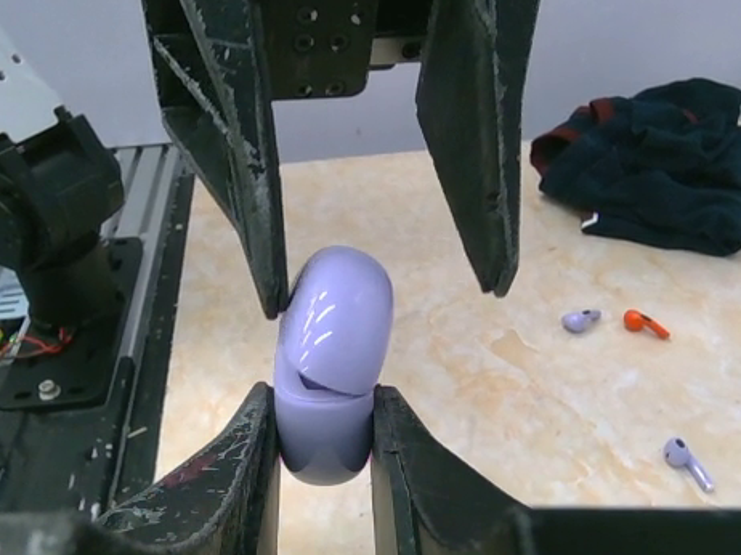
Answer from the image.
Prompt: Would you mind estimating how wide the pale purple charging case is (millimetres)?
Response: About 20 millimetres.

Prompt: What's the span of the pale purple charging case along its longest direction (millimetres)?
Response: About 49 millimetres.

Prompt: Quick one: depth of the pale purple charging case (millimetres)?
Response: About 120 millimetres.

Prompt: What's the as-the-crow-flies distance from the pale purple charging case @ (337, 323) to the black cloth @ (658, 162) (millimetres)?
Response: About 521 millimetres.

